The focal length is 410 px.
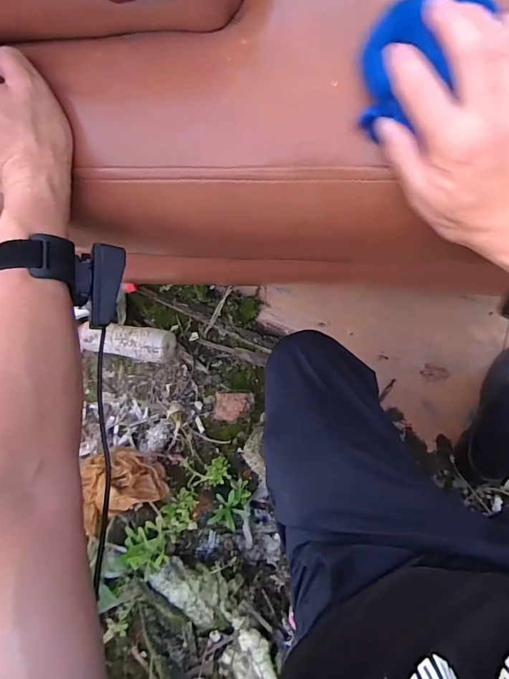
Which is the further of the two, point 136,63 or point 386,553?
point 386,553

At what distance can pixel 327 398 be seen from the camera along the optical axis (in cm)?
56.7

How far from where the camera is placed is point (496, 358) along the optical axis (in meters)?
0.81

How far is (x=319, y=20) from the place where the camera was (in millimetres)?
298

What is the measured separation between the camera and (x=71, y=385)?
291 millimetres

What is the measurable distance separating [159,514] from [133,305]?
0.41 meters

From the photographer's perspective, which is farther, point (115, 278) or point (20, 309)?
point (115, 278)

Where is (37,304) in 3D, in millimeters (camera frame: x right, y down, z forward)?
(-148, -24, 280)

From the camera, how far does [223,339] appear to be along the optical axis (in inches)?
34.20

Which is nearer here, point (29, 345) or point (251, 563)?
point (29, 345)

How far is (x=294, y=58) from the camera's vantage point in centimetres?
29.8

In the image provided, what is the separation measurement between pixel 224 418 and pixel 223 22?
2.103 feet

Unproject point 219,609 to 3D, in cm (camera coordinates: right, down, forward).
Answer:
(-6.1, 46.3, 74.5)

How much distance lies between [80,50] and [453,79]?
11.05 inches

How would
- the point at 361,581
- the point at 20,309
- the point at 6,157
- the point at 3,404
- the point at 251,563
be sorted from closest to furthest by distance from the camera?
the point at 3,404 → the point at 20,309 → the point at 6,157 → the point at 361,581 → the point at 251,563

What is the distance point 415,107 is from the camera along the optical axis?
0.26m

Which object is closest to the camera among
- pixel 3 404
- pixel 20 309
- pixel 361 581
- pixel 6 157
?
pixel 3 404

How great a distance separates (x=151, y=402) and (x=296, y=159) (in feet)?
2.07

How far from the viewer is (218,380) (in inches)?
33.88

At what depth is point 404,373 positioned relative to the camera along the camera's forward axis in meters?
0.84

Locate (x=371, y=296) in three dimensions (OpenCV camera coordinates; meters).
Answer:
(0.239, -0.090, 0.836)

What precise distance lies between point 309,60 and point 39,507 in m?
0.35

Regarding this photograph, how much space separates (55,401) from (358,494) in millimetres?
373
